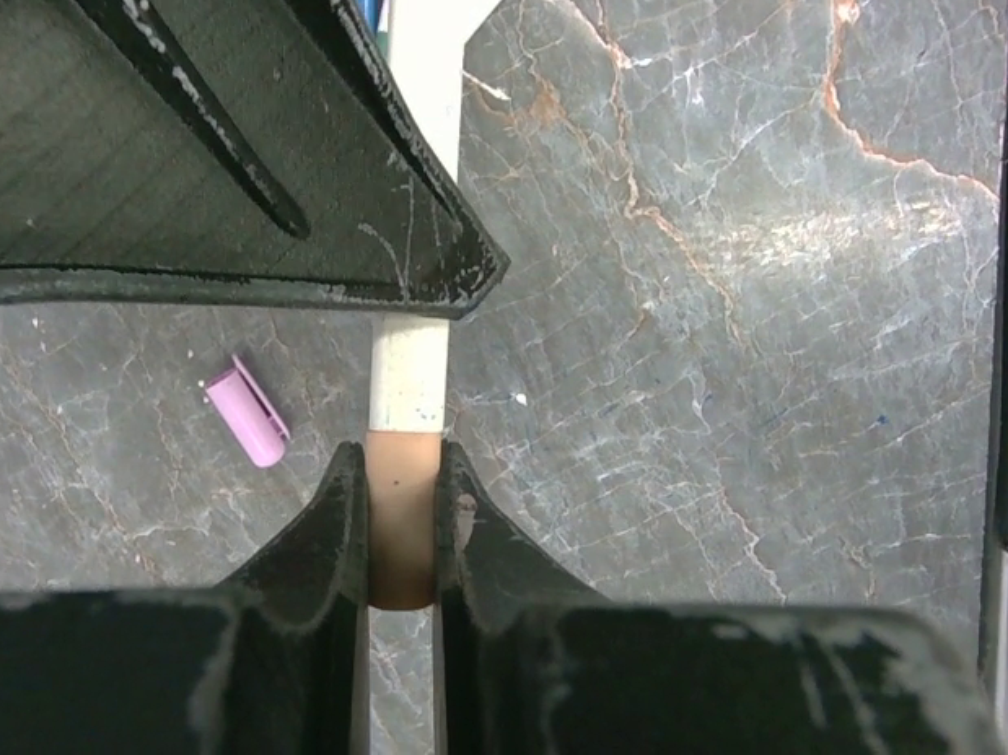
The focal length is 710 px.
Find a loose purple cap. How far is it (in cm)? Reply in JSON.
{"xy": [249, 412], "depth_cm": 27.3}
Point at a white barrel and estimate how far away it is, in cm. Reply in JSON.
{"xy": [409, 373], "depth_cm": 11.7}
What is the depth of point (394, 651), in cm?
8.3
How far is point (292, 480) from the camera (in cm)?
30.3
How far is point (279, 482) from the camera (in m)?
0.304
